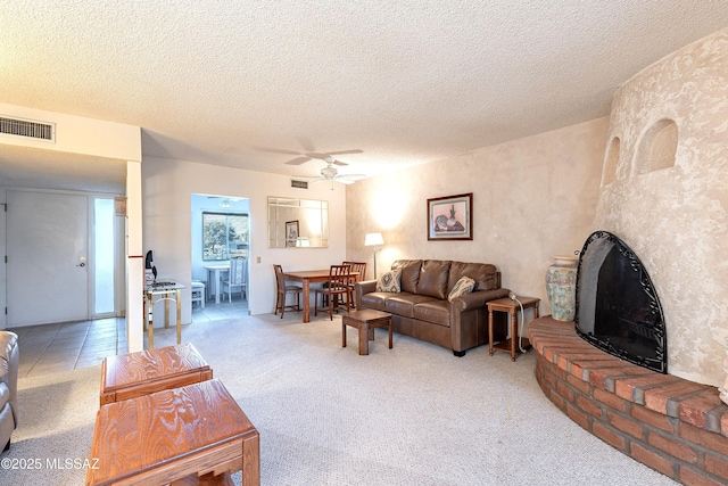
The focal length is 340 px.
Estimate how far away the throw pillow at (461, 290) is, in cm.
396.1
